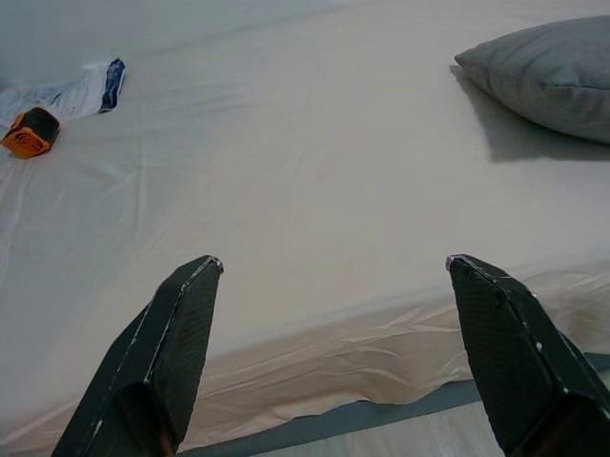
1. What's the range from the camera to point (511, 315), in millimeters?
About 78 mm.
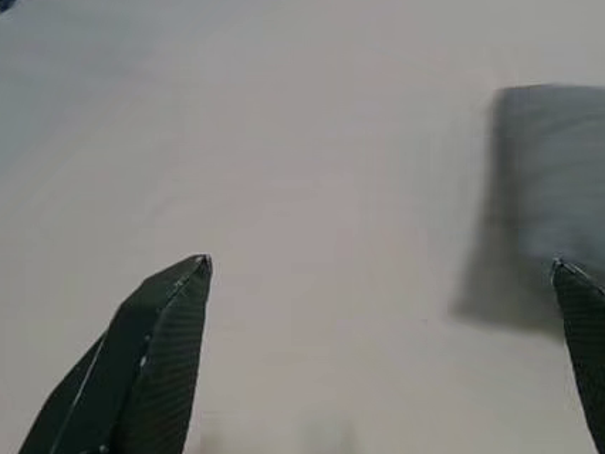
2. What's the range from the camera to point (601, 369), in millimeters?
About 91 mm.
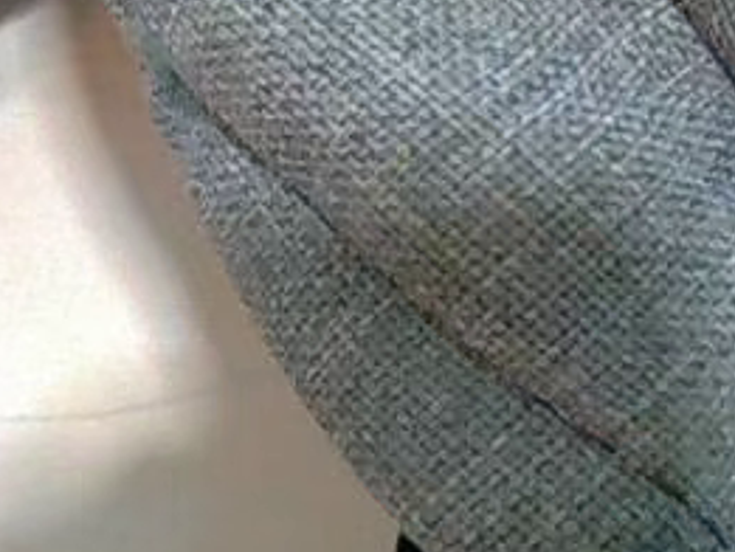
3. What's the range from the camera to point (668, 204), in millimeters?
About 62 mm.
